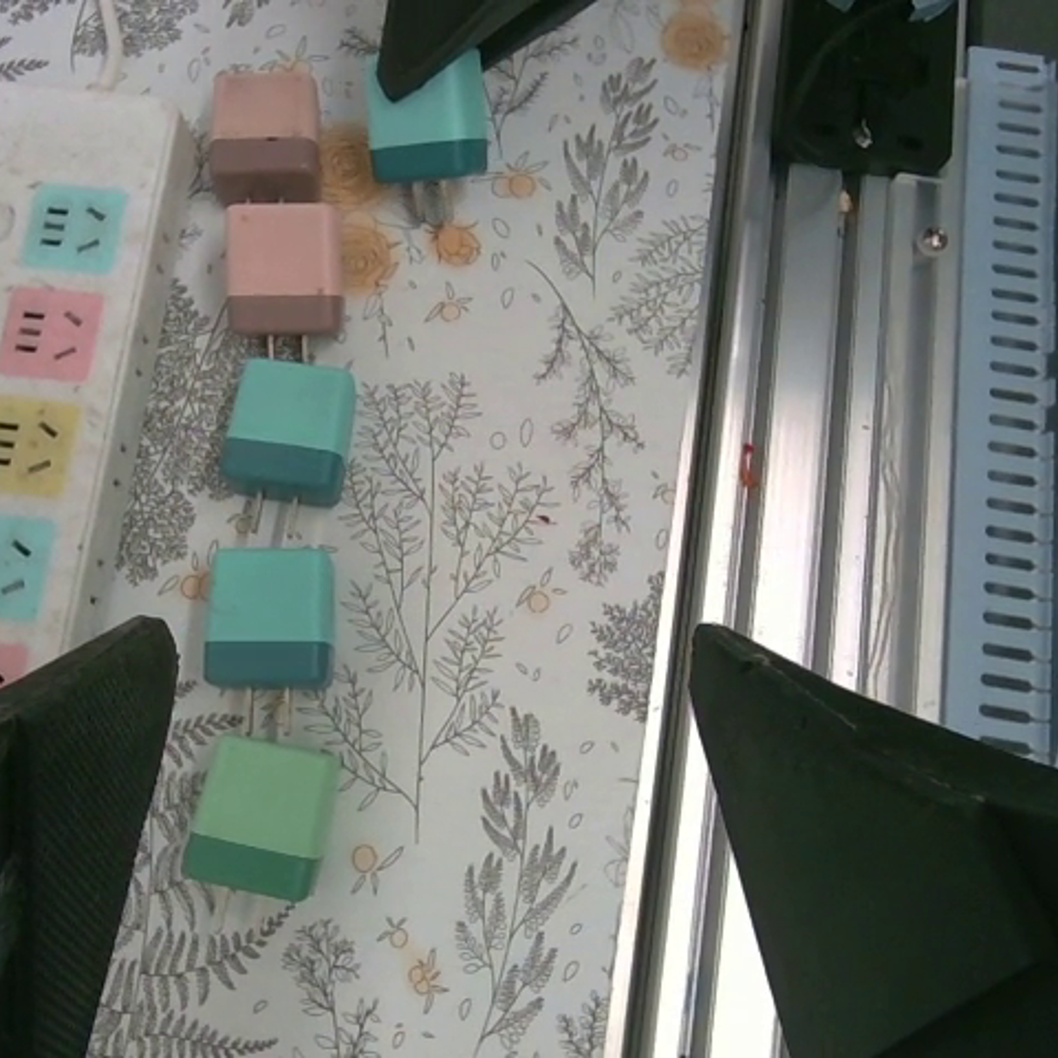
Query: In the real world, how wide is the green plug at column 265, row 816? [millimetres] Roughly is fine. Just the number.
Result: 41
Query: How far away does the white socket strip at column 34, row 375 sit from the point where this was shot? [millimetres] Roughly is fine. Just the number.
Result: 299
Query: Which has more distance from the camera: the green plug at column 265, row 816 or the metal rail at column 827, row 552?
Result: metal rail
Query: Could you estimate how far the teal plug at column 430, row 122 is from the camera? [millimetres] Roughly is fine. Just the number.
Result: 313
